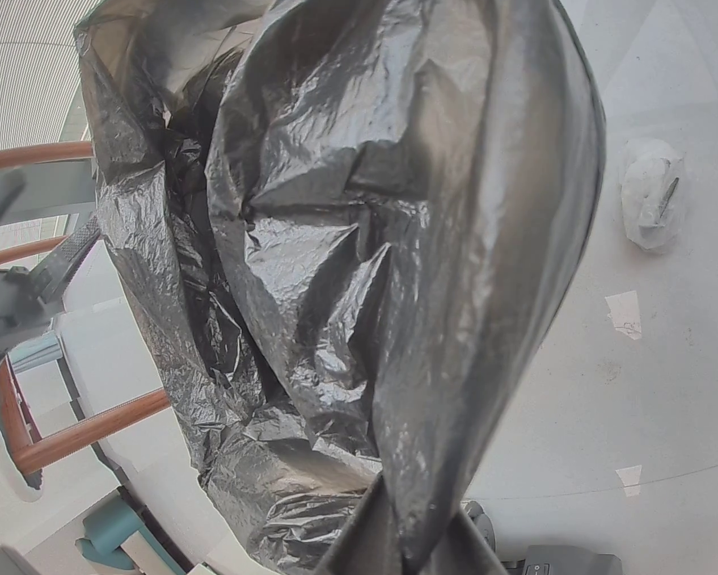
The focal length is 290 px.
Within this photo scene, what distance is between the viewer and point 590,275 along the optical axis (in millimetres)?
252

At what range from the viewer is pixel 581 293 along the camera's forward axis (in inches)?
10.22

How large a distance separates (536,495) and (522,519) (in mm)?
61

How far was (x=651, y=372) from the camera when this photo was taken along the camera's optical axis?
8.82 inches

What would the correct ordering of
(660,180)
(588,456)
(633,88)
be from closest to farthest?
(660,180), (633,88), (588,456)

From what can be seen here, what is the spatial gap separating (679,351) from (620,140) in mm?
245

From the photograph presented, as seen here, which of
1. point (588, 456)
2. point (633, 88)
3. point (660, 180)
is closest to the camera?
point (660, 180)

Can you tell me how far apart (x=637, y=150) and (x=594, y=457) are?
375 millimetres

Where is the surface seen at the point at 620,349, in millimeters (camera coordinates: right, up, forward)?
(288, -64, 242)

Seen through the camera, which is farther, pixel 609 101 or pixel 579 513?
pixel 579 513

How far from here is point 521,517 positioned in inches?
12.74

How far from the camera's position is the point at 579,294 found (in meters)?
0.261

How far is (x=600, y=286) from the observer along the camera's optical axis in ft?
0.812

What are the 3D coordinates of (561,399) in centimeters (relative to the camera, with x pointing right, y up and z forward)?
(23.9, -13.2, 28.3)

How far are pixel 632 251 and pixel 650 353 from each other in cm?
12.1

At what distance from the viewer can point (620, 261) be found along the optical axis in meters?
0.233

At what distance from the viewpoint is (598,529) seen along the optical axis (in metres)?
0.264

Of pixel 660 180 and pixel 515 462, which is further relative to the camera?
pixel 515 462

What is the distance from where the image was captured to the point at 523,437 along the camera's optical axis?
0.311 meters

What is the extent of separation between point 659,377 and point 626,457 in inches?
4.83

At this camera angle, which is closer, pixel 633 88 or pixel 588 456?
pixel 633 88

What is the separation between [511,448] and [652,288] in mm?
267

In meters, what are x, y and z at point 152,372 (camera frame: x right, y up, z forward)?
(-0.651, -0.242, 0.812)
